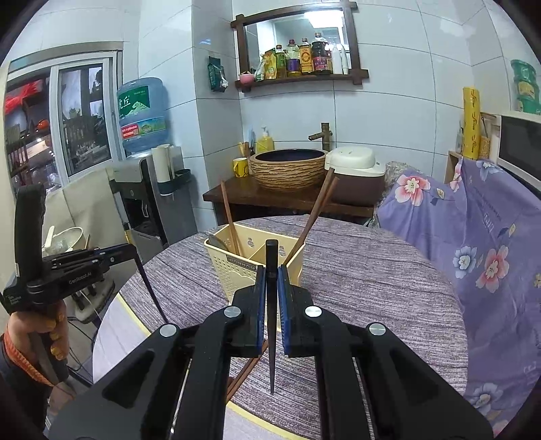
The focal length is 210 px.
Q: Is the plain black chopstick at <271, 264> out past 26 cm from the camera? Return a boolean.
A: False
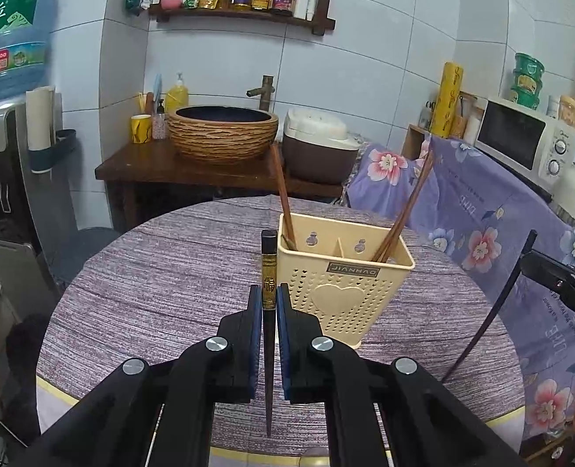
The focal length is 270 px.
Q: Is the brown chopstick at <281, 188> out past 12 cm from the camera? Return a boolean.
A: True
